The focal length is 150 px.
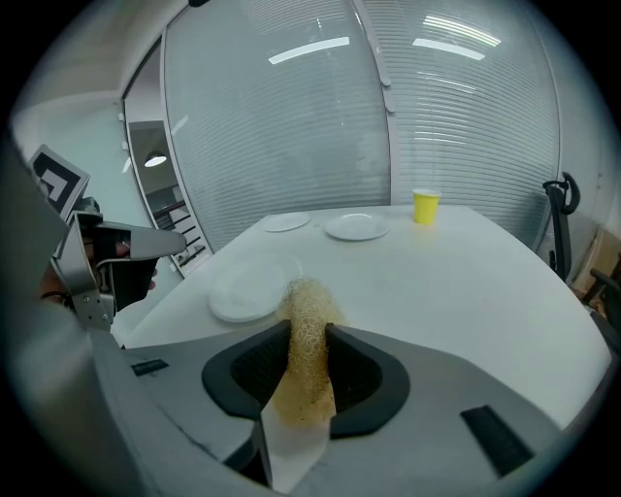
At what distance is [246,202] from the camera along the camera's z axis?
651 millimetres

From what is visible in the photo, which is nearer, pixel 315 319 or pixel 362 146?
pixel 315 319

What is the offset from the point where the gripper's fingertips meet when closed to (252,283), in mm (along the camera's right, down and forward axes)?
(-88, 7, 118)

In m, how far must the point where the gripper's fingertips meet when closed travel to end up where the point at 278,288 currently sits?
0.108

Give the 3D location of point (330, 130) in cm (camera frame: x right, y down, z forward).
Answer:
(6.6, -40.2, 42.3)

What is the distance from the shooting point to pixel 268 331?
0.285 ft

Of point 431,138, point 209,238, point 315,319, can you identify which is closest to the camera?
point 315,319

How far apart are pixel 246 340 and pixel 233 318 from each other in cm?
11.6

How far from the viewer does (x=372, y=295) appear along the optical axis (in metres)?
0.171

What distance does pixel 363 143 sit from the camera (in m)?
0.419

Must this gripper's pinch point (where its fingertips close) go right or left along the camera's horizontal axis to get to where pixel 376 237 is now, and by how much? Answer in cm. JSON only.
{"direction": "right", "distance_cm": 14.2}

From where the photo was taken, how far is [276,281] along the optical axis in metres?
0.223

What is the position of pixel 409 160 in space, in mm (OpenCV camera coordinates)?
(338, -297, 402)

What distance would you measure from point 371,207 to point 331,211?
0.134 meters

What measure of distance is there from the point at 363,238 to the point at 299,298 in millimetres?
215

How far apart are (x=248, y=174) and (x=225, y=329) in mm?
619

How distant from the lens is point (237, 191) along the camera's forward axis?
0.635m

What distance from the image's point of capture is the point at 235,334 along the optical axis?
0.076m

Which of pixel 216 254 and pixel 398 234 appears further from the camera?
pixel 216 254

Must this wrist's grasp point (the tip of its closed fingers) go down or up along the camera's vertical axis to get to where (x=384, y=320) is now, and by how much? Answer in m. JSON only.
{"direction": "down", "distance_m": 0.026}

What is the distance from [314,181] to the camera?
52.9 cm

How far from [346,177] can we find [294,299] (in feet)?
1.650

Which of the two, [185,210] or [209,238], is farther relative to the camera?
[185,210]

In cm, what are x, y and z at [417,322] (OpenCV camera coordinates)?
(11.2, 8.0, 12.4)

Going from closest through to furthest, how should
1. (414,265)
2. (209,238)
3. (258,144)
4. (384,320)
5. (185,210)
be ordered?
(384,320), (414,265), (258,144), (209,238), (185,210)

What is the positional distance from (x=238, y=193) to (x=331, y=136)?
48.4cm

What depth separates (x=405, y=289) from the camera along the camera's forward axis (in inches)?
6.51
